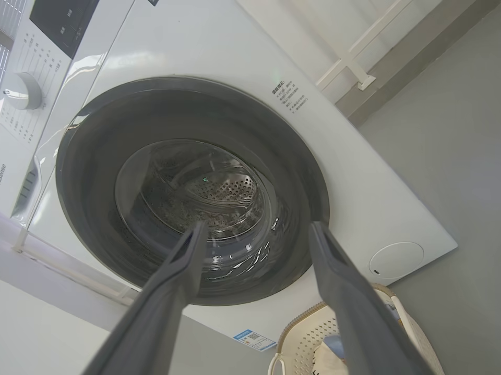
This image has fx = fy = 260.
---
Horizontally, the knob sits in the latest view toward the left.
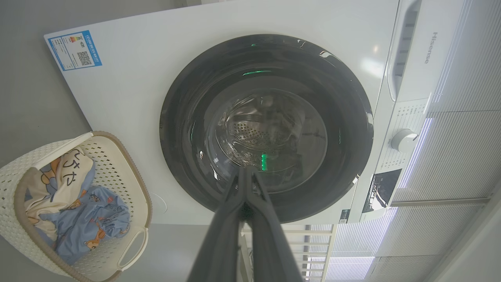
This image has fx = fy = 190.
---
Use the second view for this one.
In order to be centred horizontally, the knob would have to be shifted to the left.
